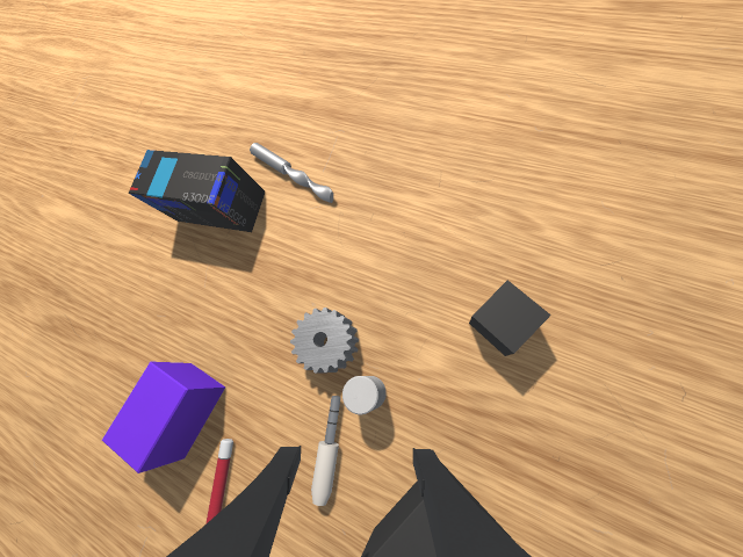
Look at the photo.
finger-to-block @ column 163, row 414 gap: 15.6cm
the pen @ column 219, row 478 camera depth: 22.7cm
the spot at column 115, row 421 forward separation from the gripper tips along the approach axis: 9.7cm
